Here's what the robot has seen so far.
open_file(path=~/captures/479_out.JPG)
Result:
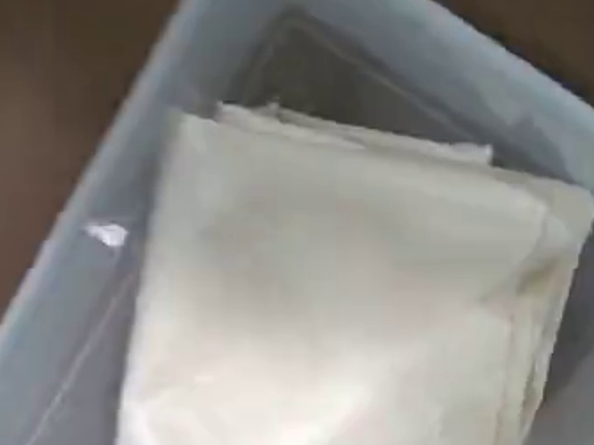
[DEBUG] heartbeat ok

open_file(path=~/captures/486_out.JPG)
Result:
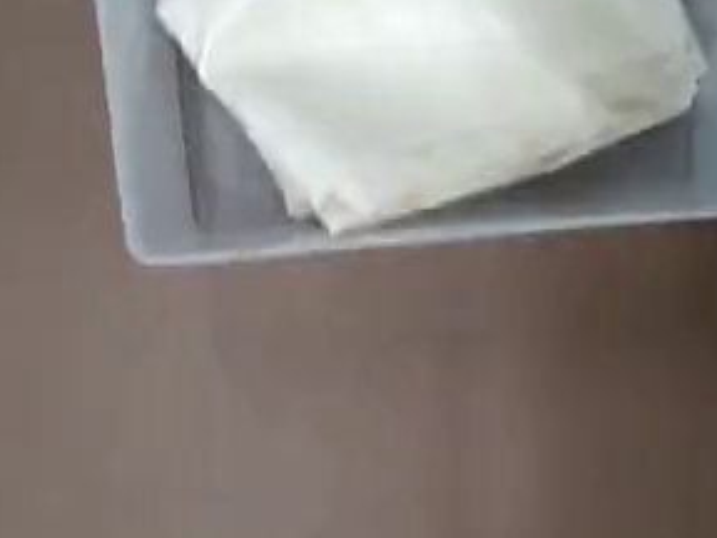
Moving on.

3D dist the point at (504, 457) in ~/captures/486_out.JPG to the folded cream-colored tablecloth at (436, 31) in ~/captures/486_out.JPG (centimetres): 25.8
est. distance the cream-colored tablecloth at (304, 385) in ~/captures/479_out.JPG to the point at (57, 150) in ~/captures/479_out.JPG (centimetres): 18.4
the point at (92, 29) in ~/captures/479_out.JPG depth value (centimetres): 35.5
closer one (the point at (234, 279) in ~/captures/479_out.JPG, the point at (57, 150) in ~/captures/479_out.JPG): point at (234, 279) in ~/captures/479_out.JPG
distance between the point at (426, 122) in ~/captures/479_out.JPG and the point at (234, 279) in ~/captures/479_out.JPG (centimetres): 13.2
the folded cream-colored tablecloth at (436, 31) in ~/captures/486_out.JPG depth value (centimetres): 53.5
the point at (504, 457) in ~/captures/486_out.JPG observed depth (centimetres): 59.4
